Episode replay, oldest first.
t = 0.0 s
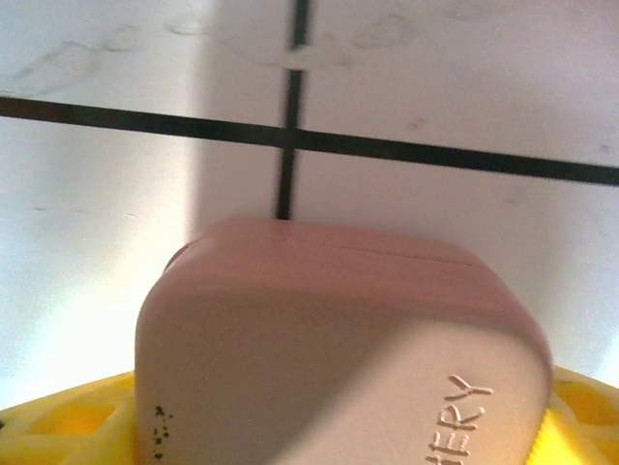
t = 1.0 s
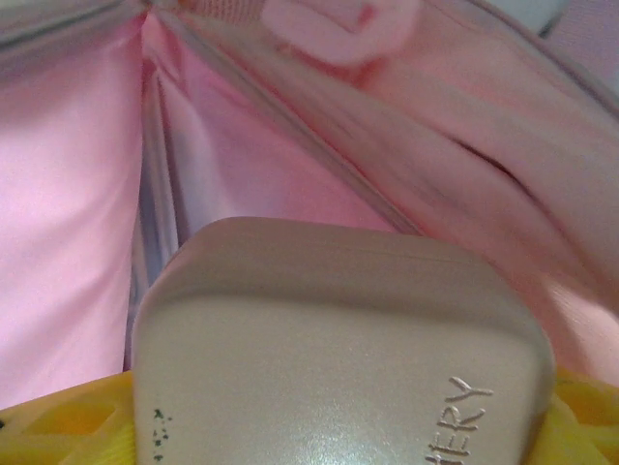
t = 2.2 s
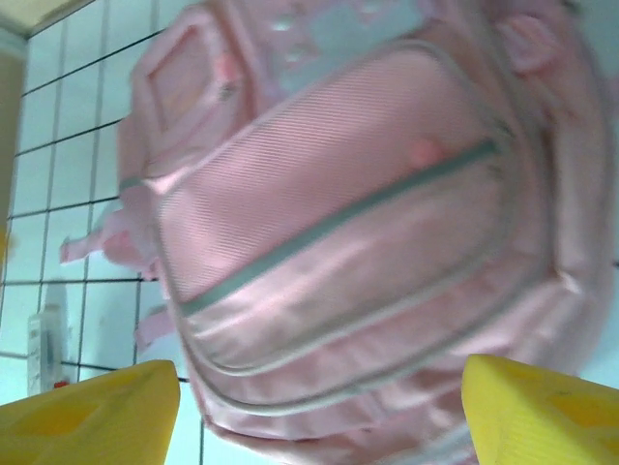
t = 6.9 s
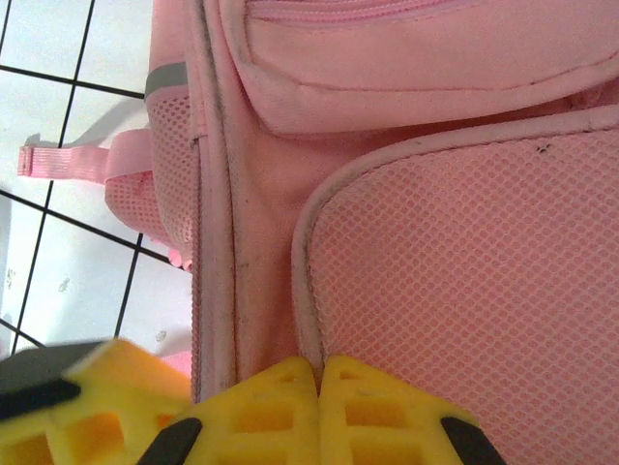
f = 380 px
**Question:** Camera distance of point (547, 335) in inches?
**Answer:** 3.8 inches

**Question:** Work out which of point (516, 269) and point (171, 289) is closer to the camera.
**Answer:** point (516, 269)

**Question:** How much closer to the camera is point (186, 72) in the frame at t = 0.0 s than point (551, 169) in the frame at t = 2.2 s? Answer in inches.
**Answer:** 4.7 inches

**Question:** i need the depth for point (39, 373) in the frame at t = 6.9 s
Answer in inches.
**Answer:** 3.4 inches

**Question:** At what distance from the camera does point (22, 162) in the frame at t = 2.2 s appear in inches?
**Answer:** 23.0 inches

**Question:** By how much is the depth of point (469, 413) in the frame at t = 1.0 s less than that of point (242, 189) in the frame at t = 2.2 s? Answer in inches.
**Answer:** 7.3 inches

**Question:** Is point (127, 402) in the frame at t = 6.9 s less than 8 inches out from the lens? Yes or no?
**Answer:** yes

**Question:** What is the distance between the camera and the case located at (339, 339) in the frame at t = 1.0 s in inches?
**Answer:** 2.3 inches

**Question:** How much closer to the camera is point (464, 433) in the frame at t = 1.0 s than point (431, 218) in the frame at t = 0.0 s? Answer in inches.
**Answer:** 0.8 inches

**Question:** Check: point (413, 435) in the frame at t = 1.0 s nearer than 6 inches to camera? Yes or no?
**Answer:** yes

